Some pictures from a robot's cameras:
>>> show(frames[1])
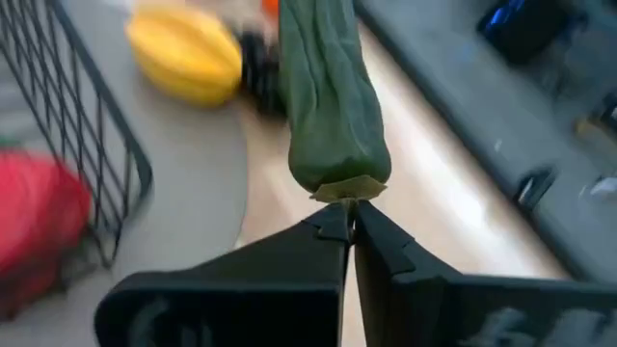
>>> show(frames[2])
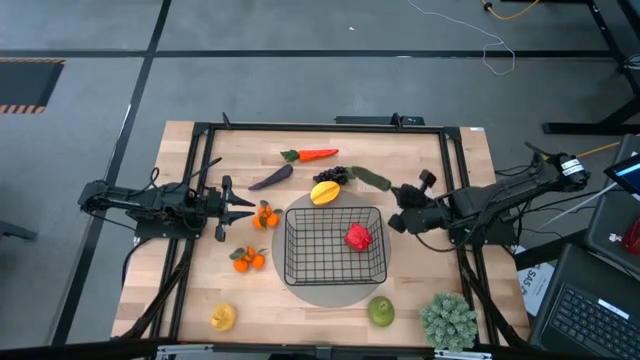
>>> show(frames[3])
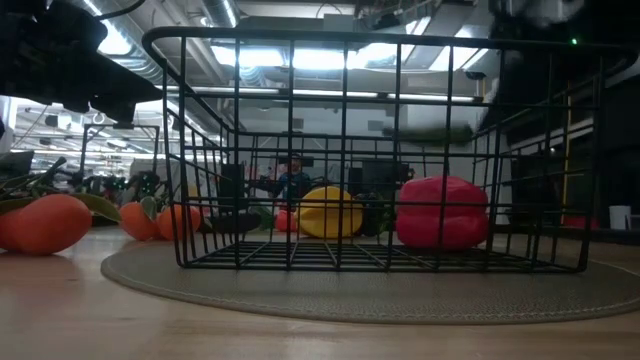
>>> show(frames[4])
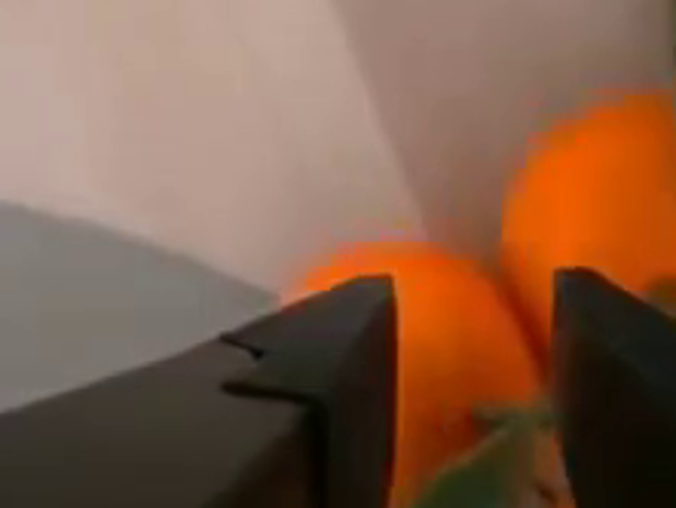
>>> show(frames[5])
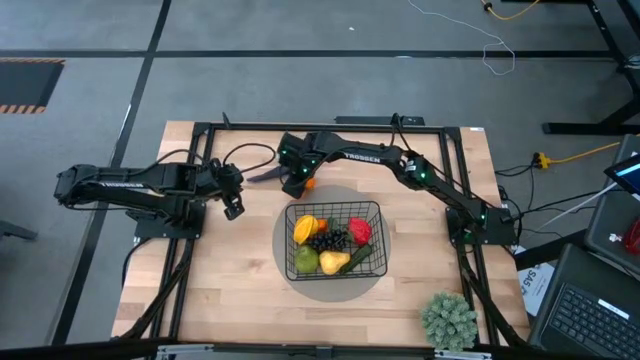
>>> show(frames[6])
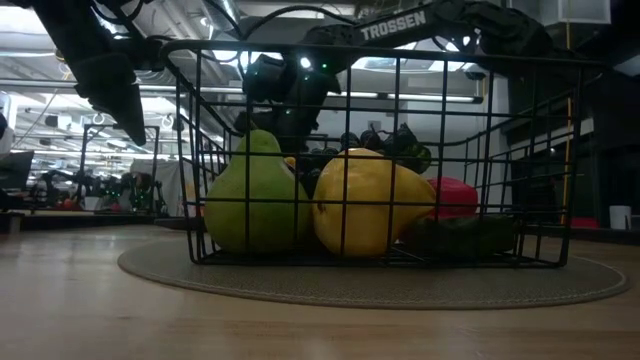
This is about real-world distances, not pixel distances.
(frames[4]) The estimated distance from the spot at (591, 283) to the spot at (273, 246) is 0.07 metres.
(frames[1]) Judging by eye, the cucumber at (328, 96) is 0.12 metres from the camera.
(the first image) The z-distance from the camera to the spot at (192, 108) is 0.28 metres.
